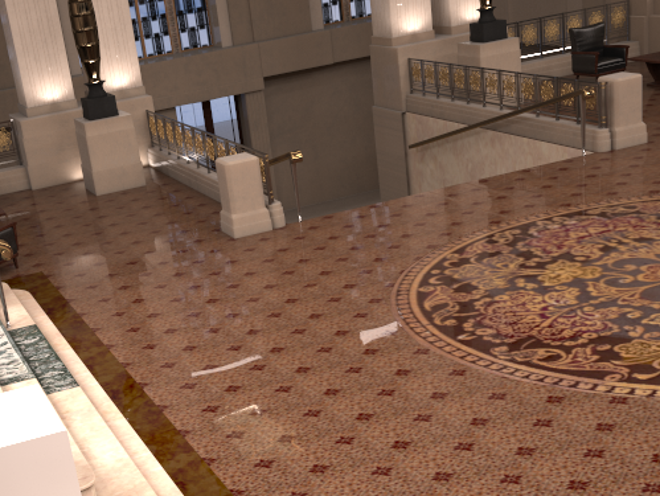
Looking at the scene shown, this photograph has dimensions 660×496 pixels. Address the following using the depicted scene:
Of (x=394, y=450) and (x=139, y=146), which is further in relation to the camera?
(x=139, y=146)

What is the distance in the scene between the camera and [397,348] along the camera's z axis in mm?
8999

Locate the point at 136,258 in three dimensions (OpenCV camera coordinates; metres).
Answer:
(-2.06, 0.11, 12.47)

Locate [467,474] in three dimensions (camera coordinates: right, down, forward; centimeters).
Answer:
(82, 133, 686)

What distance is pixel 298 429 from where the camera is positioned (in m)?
7.75

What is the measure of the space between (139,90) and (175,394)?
957cm

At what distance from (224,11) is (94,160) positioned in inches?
384

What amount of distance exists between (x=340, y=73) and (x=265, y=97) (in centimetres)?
180

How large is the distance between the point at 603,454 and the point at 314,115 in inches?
782

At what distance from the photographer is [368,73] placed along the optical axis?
26.6 meters

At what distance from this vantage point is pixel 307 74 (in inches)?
1024

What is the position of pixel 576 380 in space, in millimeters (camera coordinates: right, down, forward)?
(1676, 906, 8051)

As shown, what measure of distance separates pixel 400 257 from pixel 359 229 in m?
1.25

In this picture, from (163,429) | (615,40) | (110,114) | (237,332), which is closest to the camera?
(163,429)

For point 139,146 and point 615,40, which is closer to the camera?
point 139,146

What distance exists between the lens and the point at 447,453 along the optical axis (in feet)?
23.5

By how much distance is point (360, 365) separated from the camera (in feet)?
28.7

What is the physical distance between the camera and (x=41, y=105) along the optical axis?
1689 centimetres

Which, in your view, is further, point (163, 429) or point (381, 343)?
point (381, 343)

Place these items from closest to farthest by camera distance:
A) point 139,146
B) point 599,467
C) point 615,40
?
point 599,467 → point 139,146 → point 615,40

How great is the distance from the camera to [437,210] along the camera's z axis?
12.8 meters

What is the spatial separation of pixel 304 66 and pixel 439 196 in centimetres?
1237

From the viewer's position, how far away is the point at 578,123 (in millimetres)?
14939
